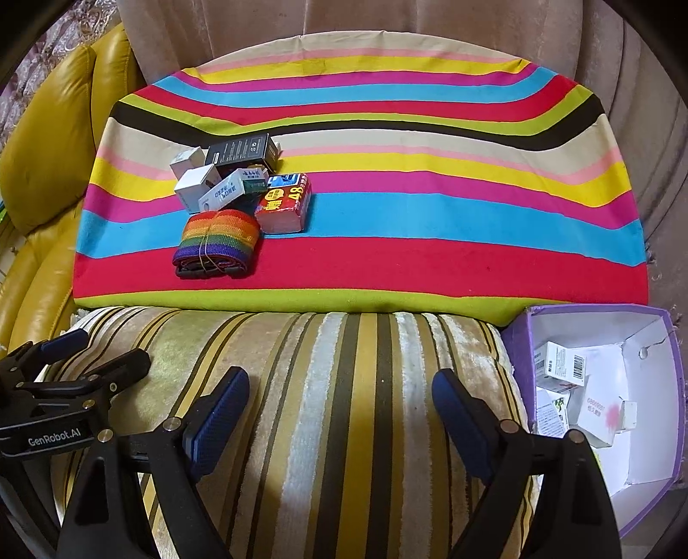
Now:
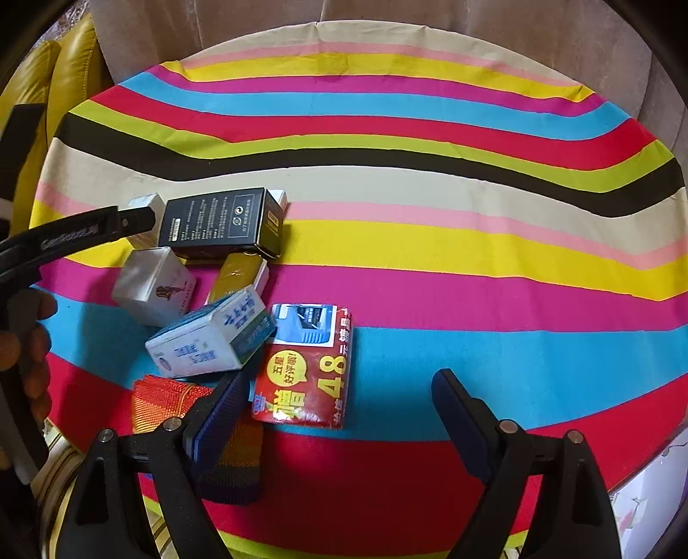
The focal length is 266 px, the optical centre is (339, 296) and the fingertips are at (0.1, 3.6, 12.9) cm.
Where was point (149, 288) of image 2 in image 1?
[202, 179]
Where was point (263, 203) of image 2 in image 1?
[267, 140]
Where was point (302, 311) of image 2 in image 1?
[283, 176]
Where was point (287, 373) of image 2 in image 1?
[274, 195]
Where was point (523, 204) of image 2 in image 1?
[444, 141]
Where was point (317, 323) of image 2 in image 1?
[291, 178]
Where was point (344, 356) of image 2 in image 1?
[302, 187]
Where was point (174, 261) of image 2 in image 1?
[216, 172]
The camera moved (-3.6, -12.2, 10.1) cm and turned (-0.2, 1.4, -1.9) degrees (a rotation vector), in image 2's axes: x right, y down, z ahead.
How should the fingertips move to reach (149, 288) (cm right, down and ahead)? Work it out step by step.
In image 1: (202, 179)
Lens distortion: too large to triangulate
Estimated depth ≈ 12.4 cm
Right of the camera ≈ -10.9 cm
Down from the camera ≈ -0.5 cm
Offset = (right, down, depth) - fingertips = (-10.9, -0.5, 12.4) - (0.1, 3.6, 12.9) = (-11.0, -4.1, -0.5) cm
Between the fingers? no
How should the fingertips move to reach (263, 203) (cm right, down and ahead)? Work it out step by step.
In image 1: (267, 140)
Lens distortion: too large to triangulate
Estimated depth ≈ 14.5 cm
Right of the camera ≈ -4.5 cm
Down from the camera ≈ -5.5 cm
Offset = (right, down, depth) - fingertips = (-4.5, -5.5, 14.5) - (0.1, 3.6, 12.9) = (-4.6, -9.1, 1.6) cm
Between the fingers? no
